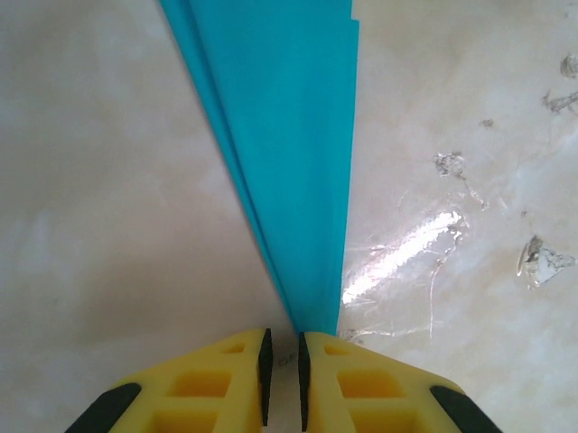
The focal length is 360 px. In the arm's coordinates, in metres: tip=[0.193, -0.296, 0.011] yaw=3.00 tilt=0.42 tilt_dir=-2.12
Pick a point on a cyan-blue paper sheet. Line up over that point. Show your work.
Cyan-blue paper sheet: at (272, 63)
Going straight down, the gripper lands at: (285, 346)
Gap right in the image ~ -0.004 m
Gap up in the image ~ 0.073 m
Image right, in the arm's axes = (cos(yaw), sin(yaw)) = (cos(3.00), sin(3.00)) = (-0.990, 0.141)
Image up, in the arm's axes = (-sin(yaw), cos(yaw)) = (-0.141, -0.990)
Move = gap right * image right + gap up * image up = -0.004 * (-0.990, 0.141) + 0.073 * (-0.141, -0.990) = (-0.006, -0.073) m
New position = tip + move = (0.193, -0.296) + (-0.006, -0.073) = (0.187, -0.369) m
Distance to move = sqrt((-0.006)**2 + (-0.073)**2) = 0.073 m
Lined up before the move (within 0.02 m)? 0.073 >= 0.02, so no
